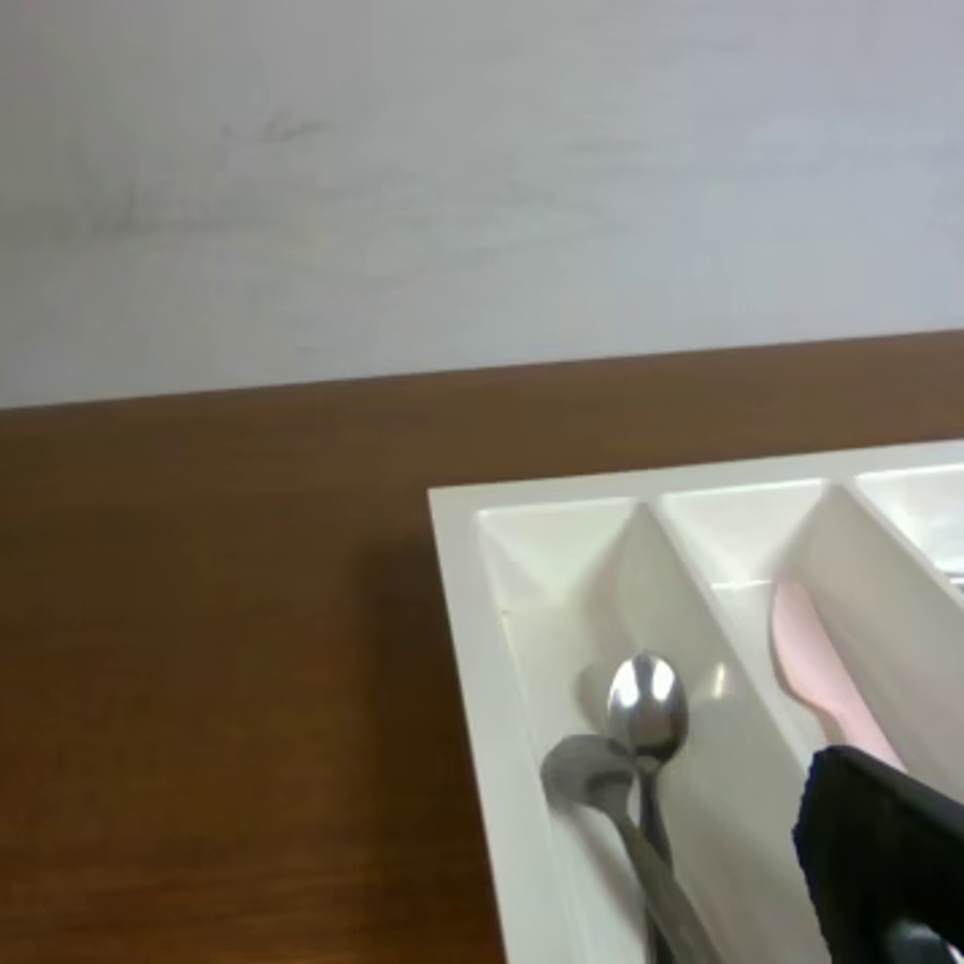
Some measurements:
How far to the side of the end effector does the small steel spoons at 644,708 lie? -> Right: 8.8 centimetres.
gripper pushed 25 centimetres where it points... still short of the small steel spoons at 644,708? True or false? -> False.
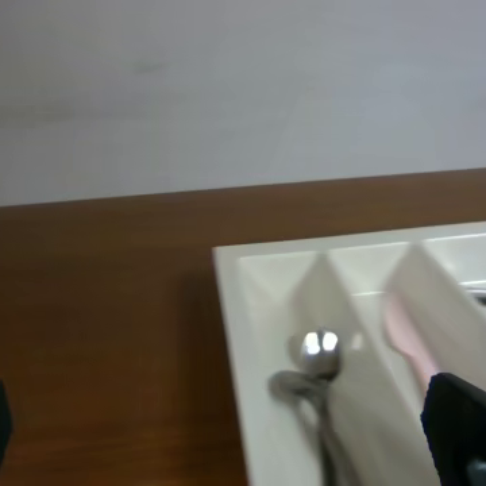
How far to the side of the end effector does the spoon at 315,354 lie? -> Right: 6.8 centimetres.
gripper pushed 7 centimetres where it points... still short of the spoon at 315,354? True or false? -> True.
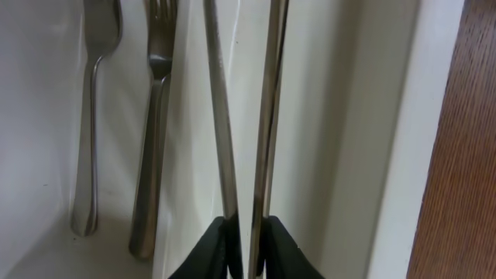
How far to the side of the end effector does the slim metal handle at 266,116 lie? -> Right: 1.2 centimetres.
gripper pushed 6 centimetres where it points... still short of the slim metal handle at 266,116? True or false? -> True.
